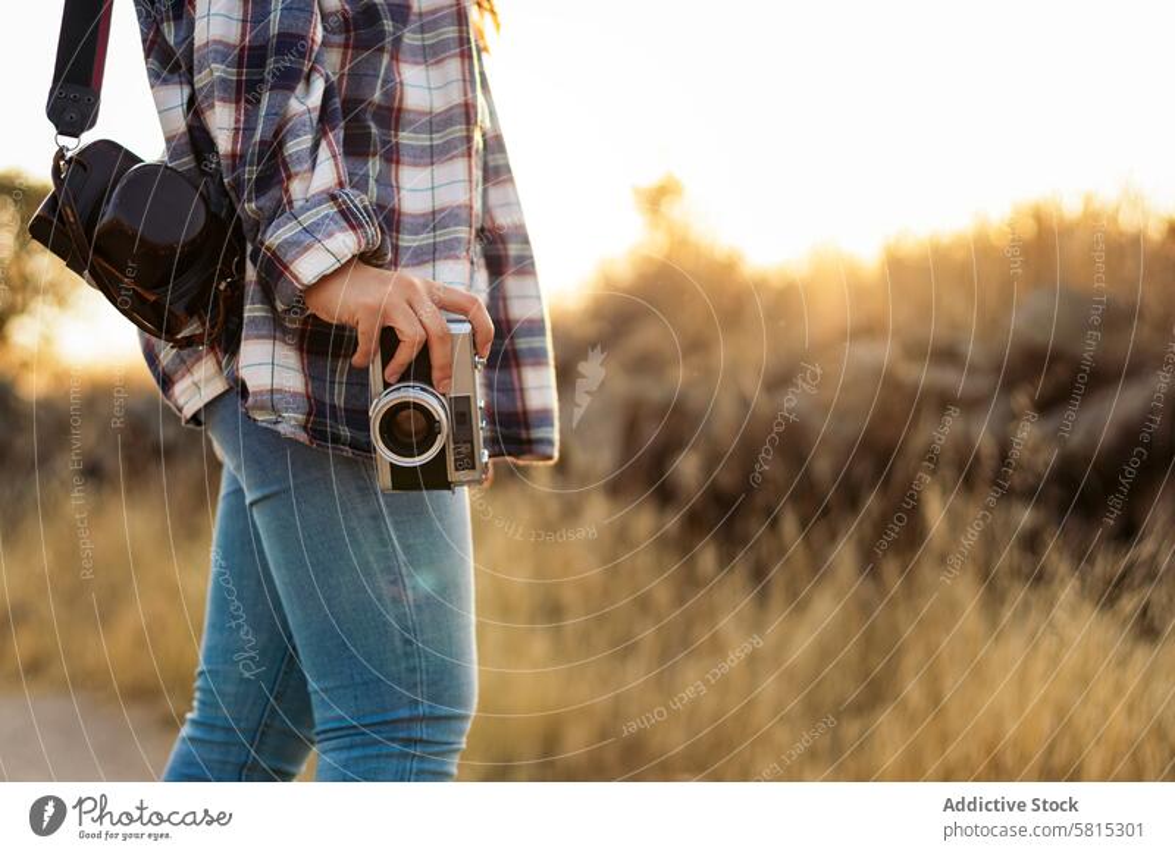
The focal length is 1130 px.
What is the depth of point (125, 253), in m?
1.081
